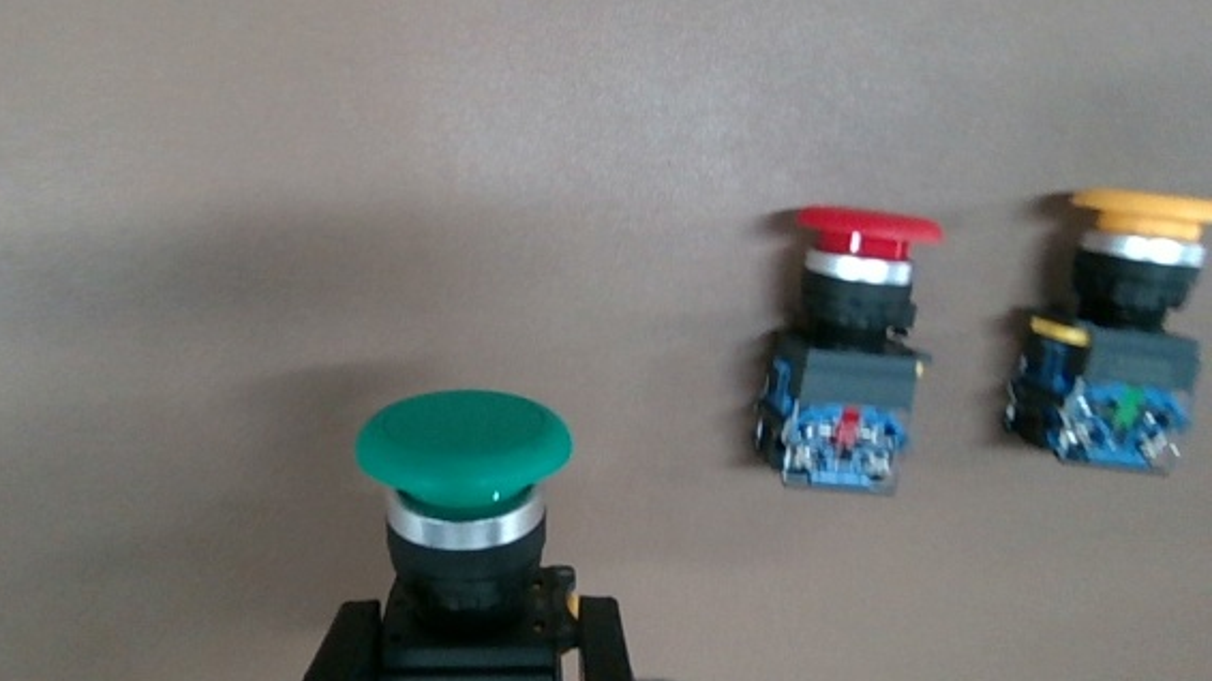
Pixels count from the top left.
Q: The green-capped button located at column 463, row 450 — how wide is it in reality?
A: 3.6 cm
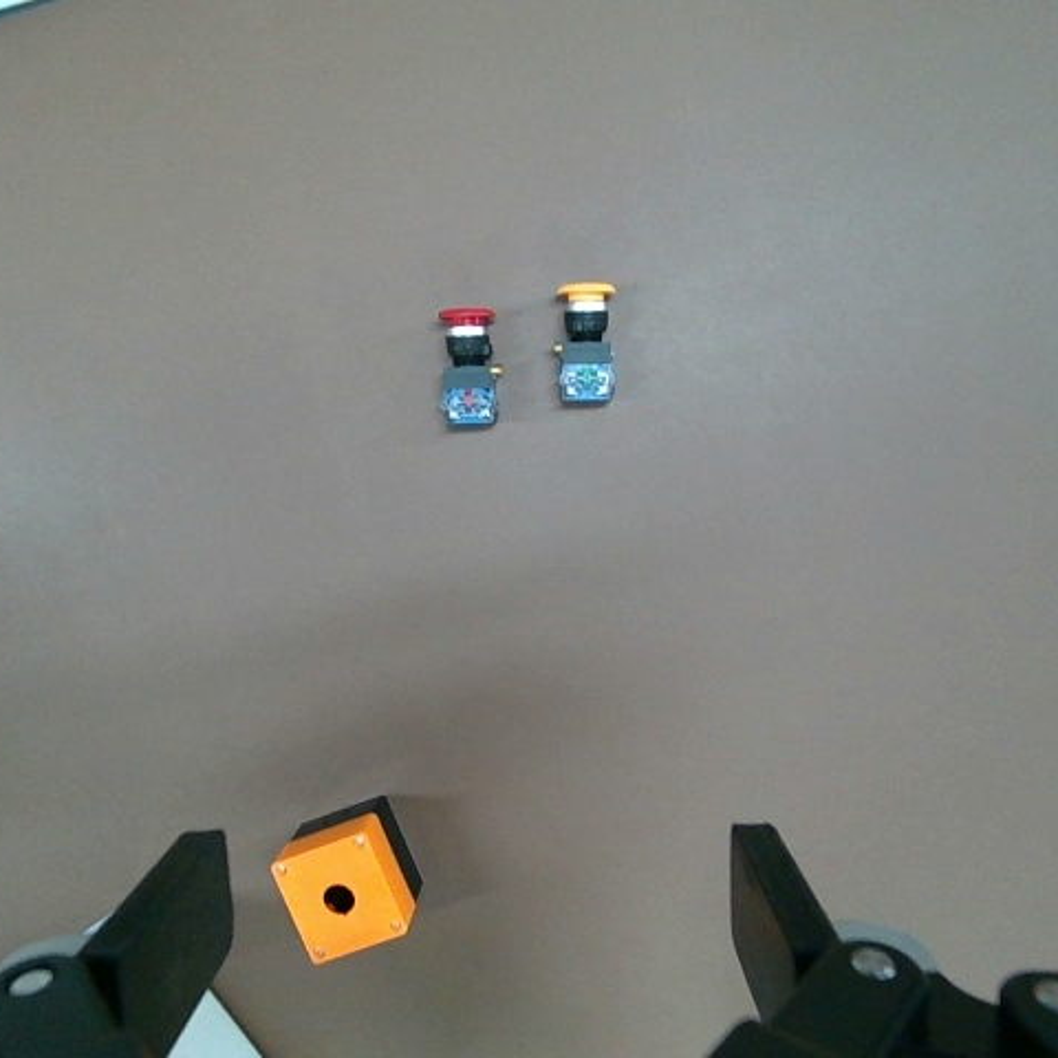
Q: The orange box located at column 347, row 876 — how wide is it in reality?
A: 8.8 cm
